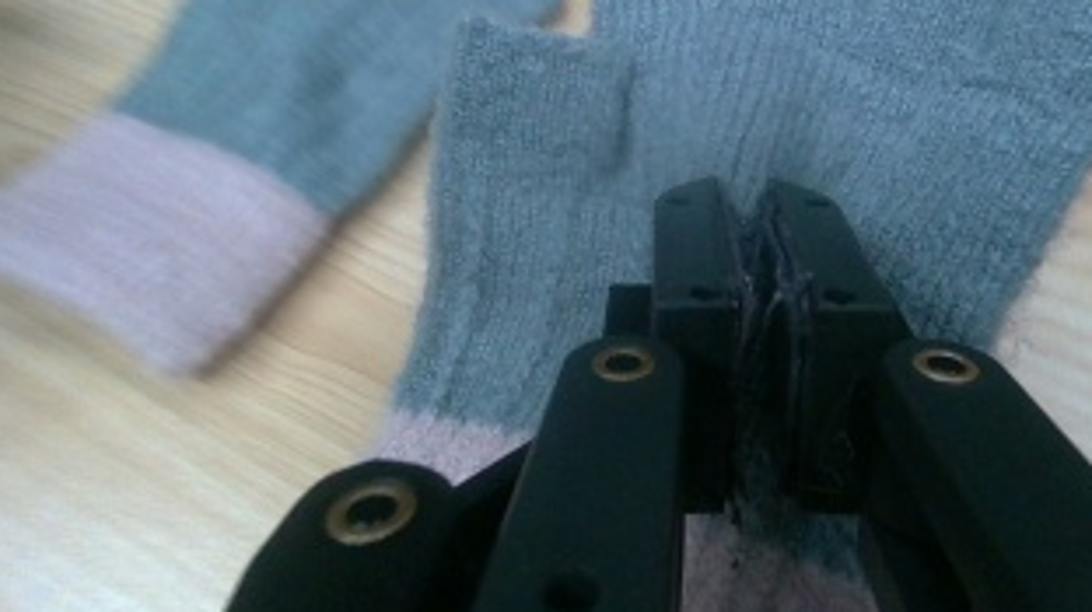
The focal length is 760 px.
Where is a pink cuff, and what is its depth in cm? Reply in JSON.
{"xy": [148, 229], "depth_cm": 18.6}
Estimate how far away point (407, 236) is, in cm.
20.5
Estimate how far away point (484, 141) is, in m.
0.110
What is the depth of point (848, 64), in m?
0.109
